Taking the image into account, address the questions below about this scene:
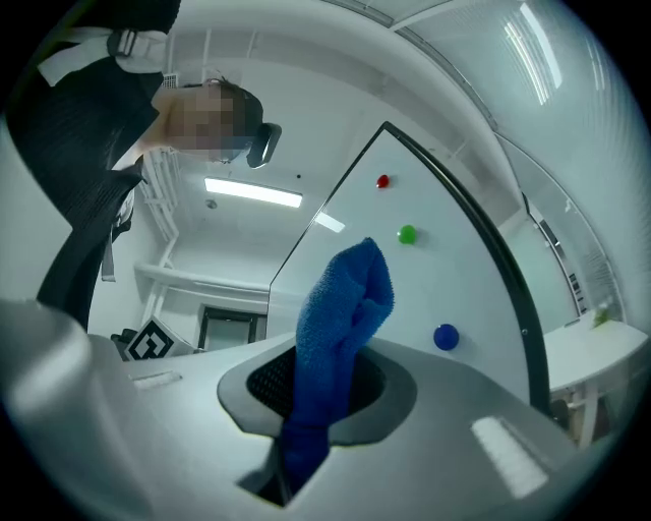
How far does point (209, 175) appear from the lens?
4.999ft

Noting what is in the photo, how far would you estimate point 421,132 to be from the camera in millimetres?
1314

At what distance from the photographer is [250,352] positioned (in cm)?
7.1

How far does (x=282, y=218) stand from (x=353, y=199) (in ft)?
7.007

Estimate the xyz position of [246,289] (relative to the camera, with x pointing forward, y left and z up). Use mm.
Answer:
(1878, 998, -426)

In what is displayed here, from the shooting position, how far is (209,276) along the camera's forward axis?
168.6cm

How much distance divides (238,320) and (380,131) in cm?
271.4

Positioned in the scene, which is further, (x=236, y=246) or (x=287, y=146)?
(x=236, y=246)

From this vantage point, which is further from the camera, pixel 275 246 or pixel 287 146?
pixel 275 246

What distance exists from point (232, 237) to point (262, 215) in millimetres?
622

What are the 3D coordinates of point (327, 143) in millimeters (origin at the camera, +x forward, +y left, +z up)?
(1507, -53, 1286)

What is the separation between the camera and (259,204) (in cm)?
201.0

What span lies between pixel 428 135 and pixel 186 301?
3911mm

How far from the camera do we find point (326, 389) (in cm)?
7.0

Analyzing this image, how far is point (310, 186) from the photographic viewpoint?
6.400ft

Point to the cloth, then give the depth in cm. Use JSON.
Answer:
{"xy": [341, 315], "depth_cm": 7.7}

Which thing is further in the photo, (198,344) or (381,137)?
(198,344)

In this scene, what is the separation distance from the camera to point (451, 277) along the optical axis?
0.430ft
